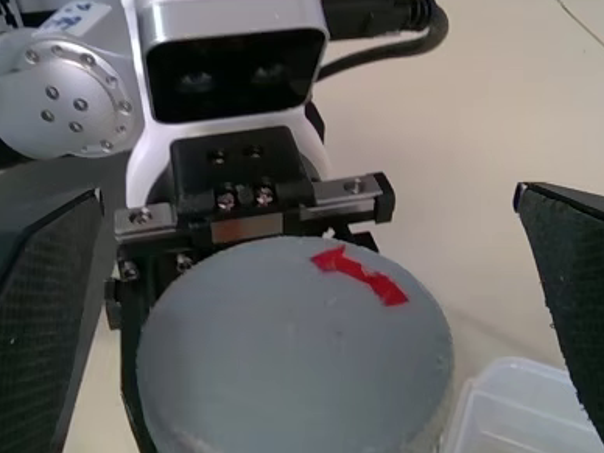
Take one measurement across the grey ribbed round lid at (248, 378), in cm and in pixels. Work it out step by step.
Physical span ≈ 4.5 cm
Opposite edges: (139, 378), (450, 378)
Apparent span = 450 − 139 = 311 px
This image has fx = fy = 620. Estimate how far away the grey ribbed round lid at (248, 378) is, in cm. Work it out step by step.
Depth = focal length × physical span / apparent span = 620 × 4.5 / 311 = 9.0 cm
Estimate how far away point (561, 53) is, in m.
0.542
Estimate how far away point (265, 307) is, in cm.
9.8
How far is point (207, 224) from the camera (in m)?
0.154
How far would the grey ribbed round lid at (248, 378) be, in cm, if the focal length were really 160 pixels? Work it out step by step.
Depth = focal length × physical span / apparent span = 160 × 4.5 / 311 = 2.3 cm
